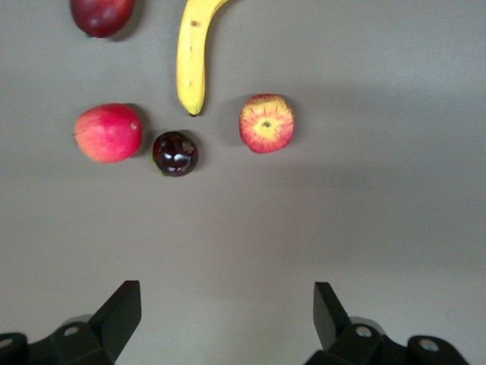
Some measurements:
> Suppose the camera were aimed squarely at the banana. Which way, right or left, should it pan to center the mottled red apple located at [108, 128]?
Left
> If I exchange the positions of the banana and the mottled red apple, which way does the banana travel in this photo, left or right?
Left
